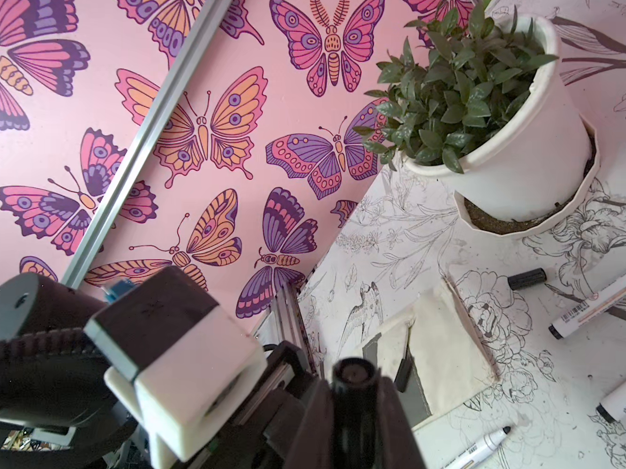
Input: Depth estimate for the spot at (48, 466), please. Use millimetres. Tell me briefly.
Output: That's 163 millimeters.
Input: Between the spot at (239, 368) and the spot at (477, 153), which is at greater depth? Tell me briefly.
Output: The spot at (477, 153) is the more distant one.
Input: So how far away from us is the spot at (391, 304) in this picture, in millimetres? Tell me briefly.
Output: 463 millimeters, roughly.
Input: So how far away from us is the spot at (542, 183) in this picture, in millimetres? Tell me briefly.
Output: Its depth is about 279 millimeters.
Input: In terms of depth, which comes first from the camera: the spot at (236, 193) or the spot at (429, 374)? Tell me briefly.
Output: The spot at (429, 374), I think.
